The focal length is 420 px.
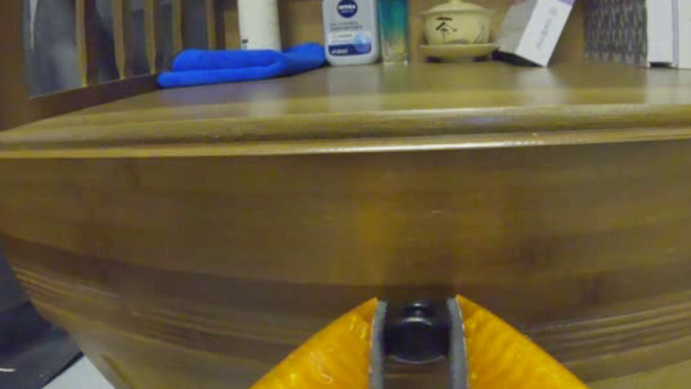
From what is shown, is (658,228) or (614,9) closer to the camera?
(658,228)

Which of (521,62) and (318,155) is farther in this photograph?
(521,62)

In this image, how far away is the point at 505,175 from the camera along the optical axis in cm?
12.4

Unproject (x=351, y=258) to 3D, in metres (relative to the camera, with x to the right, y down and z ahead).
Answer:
(0.002, 0.026, 0.148)

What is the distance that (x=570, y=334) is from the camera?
143 millimetres

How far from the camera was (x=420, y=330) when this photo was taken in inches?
4.87

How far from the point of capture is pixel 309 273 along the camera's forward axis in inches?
6.10

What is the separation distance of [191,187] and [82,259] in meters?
0.106

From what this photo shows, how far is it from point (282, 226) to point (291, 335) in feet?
0.203

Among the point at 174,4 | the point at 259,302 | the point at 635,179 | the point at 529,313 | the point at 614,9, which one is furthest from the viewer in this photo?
the point at 174,4

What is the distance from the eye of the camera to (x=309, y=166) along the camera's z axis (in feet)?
0.451

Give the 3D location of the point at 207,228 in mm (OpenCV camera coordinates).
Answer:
(-55, 17, 158)

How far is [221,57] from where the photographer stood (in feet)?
1.199

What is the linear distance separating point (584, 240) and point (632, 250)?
22 mm

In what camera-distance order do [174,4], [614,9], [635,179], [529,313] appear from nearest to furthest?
[635,179] < [529,313] < [614,9] < [174,4]

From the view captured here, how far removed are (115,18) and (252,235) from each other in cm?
31.1

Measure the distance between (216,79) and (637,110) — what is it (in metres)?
0.339

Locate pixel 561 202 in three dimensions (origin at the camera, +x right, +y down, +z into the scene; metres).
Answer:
(0.070, 0.005, 0.123)

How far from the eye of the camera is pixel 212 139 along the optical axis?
6.01 inches

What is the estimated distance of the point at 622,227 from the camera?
0.121 meters

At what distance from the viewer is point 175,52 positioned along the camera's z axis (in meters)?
0.410

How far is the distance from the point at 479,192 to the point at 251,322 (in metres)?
0.118

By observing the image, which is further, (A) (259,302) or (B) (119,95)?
(B) (119,95)
